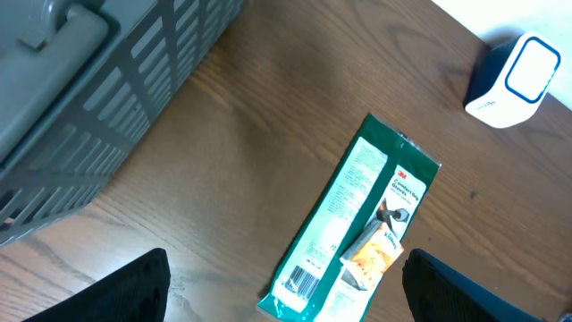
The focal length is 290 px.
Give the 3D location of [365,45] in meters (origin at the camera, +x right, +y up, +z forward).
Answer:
(0.117, 0.178, 0.443)

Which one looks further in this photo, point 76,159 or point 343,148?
point 343,148

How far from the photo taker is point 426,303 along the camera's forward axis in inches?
3.22

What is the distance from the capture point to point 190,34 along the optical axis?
0.217 metres

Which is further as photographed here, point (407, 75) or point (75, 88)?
point (407, 75)

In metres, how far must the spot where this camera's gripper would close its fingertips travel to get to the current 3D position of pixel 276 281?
0.284

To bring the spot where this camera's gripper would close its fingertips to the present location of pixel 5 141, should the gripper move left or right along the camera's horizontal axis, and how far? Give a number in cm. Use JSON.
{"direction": "left", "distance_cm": 9.8}

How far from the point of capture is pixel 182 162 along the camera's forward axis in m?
0.351

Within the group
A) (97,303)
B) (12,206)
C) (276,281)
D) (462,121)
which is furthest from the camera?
(462,121)

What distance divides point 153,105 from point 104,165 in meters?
0.065

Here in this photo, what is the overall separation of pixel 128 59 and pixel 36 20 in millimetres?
48

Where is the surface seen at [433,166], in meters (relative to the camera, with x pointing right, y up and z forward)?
(0.224, -0.008, 0.446)

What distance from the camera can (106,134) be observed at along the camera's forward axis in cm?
19.4

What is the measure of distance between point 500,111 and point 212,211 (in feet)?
1.509

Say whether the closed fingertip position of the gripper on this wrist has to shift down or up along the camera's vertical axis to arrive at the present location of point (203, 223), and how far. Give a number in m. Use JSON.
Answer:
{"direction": "down", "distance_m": 0.040}

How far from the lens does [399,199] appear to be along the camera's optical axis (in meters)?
0.414

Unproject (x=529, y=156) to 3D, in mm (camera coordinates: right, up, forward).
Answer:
(432, 10, 514)

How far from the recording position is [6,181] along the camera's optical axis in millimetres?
120

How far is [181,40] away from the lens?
206 millimetres

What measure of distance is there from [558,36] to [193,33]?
0.563 metres

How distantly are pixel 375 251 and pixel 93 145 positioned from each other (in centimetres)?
31.9

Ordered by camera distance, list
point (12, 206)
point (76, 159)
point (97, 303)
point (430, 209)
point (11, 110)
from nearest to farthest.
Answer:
point (97, 303), point (11, 110), point (12, 206), point (76, 159), point (430, 209)

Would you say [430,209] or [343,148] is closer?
[343,148]

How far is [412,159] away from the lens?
434 mm

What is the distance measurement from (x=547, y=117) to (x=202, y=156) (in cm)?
62.2

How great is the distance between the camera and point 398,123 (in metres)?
0.443

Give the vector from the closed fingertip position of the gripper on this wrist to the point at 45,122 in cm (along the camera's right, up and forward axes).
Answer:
(-9.8, 4.9, 2.2)
